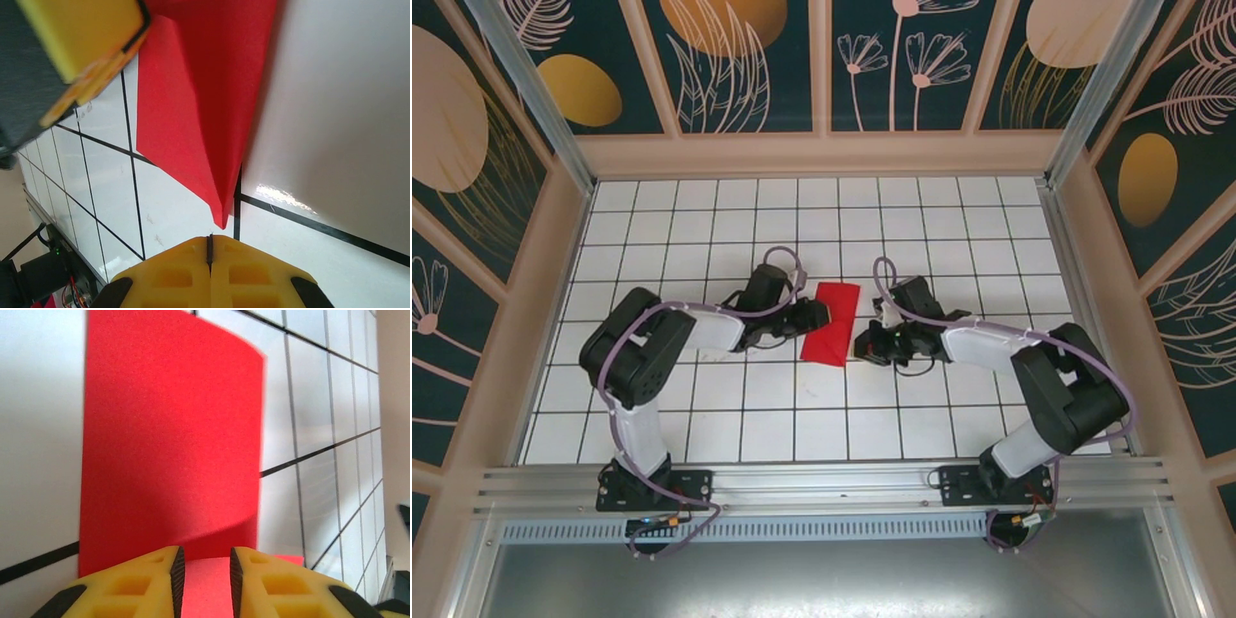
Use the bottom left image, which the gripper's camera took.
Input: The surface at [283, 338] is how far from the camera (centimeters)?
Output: About 18.7 centimeters.
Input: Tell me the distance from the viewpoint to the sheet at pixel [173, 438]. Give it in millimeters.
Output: About 110 millimeters.
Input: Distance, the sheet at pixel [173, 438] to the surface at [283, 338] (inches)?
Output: About 5.3 inches.
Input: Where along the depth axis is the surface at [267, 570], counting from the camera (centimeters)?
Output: About 7.1 centimeters.
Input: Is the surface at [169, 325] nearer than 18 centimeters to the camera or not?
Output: Yes.
